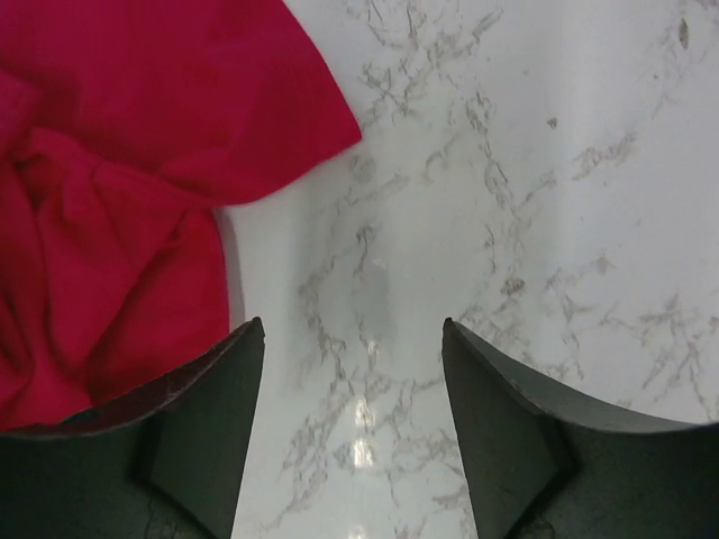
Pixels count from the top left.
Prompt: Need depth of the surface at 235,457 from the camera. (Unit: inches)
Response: About 5 in

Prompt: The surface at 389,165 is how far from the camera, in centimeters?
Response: About 21 cm

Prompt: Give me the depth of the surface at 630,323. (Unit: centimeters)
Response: About 23 cm

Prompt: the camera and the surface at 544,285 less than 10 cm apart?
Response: No

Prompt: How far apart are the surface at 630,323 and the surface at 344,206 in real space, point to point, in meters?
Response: About 0.17 m

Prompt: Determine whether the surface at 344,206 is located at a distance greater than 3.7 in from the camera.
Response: Yes

